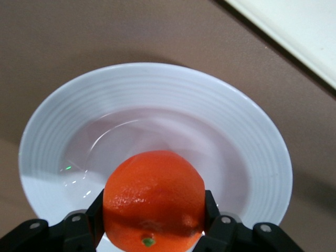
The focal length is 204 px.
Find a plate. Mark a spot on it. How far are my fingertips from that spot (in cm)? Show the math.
Where the fingertips would meet: pixel (156, 205), depth ≈ 16.4 cm
Plate: pixel (158, 105), depth ≈ 15.3 cm
Ahead = object depth − fingertip depth = 15.3 − 16.4 = -1.1 cm
Right of the fingertips ≈ 0.2 cm
Down from the fingertips ≈ -8.0 cm
Total distance = √(ahead² + right² + down²) = √((-1.1)² + 0.2² + (-8.0)²) = 8.1 cm
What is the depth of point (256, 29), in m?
0.136
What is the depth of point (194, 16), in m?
0.136
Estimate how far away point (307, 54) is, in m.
0.135
